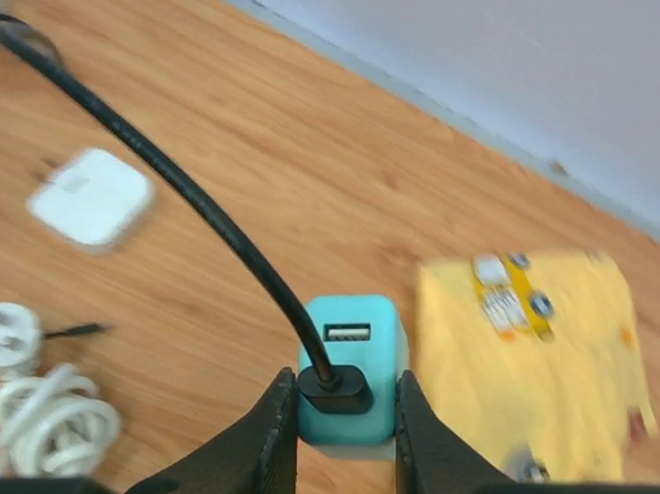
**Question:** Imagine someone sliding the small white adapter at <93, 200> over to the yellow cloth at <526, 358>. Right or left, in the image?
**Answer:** right

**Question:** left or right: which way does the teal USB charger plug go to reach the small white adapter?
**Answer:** left

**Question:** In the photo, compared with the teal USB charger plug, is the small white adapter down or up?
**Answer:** up

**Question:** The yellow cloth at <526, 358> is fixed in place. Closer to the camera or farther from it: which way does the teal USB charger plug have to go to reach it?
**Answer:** farther

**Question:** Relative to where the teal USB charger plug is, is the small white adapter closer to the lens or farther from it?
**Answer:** farther

